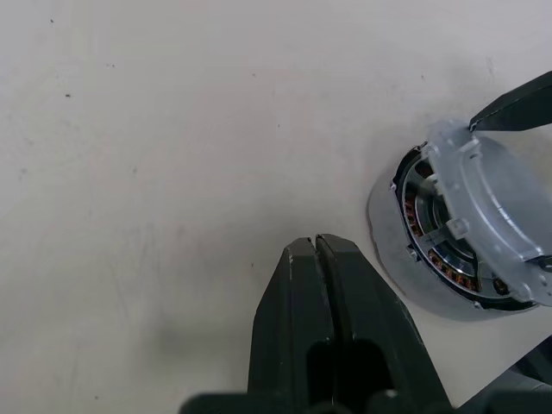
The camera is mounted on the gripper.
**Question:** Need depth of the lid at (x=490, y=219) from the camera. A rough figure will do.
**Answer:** I'd estimate 5 inches.

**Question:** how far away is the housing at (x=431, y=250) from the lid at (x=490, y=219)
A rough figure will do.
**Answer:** Somewhere around 1 inch.

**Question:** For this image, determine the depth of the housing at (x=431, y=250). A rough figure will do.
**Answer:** Its depth is about 6 inches.

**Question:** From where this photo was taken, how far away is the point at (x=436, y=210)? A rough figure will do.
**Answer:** I'd say 6 inches.

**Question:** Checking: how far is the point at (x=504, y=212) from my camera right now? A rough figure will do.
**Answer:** 5 inches.

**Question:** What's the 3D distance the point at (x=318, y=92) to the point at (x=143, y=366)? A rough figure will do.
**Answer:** 6 inches or so.

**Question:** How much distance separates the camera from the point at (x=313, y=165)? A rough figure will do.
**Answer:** 7 inches from the camera.

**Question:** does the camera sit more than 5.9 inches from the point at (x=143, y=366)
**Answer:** Nope.

